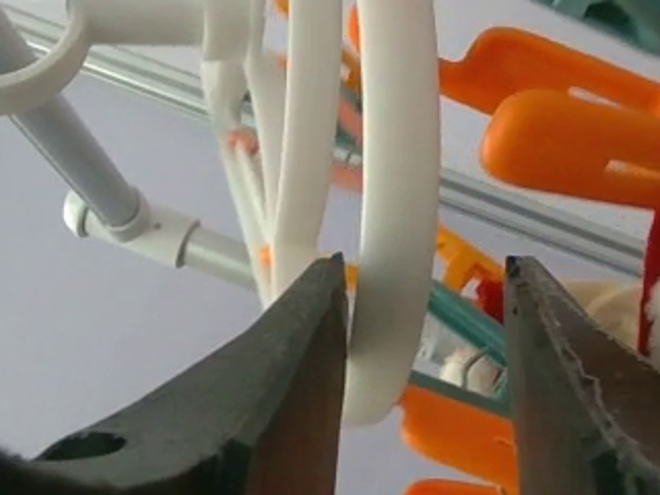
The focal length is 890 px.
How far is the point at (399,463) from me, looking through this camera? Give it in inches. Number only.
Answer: 32.4
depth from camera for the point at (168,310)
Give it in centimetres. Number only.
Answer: 85.4
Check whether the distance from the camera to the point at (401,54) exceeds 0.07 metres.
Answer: Yes
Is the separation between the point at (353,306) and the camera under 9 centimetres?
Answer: No
